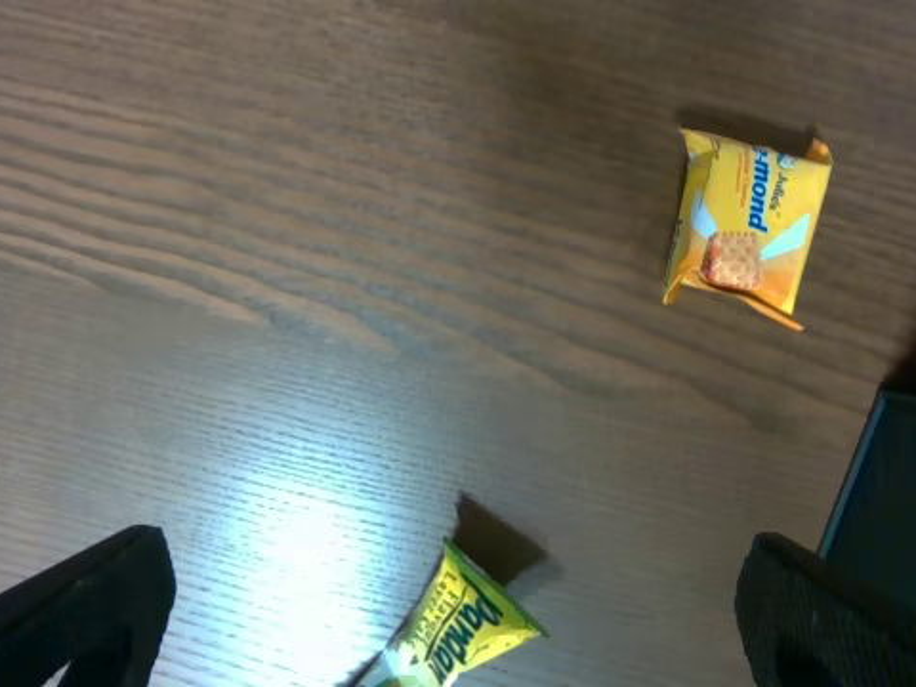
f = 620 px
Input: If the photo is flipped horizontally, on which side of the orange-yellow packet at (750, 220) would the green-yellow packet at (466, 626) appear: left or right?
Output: right
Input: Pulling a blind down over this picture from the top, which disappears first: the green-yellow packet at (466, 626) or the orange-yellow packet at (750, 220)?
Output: the orange-yellow packet
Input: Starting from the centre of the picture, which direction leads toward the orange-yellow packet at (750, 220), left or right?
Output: right
